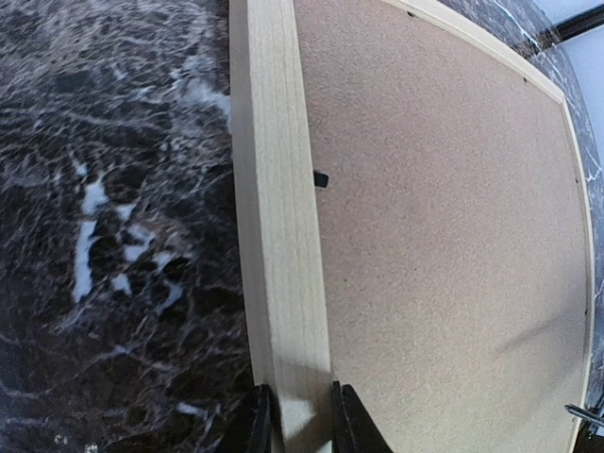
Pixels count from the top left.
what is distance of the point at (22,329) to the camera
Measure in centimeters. 7.5
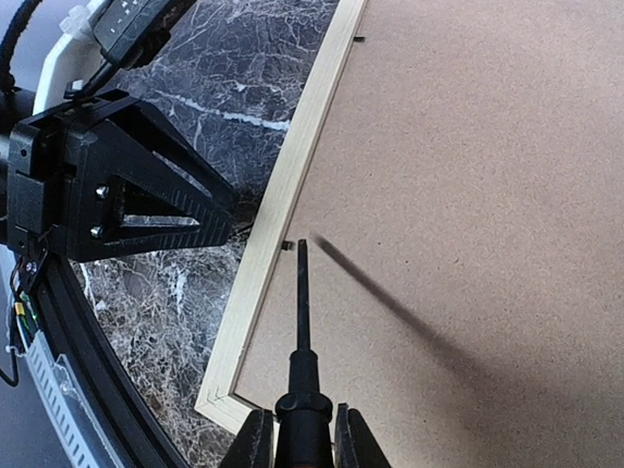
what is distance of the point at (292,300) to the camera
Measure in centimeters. 17.8
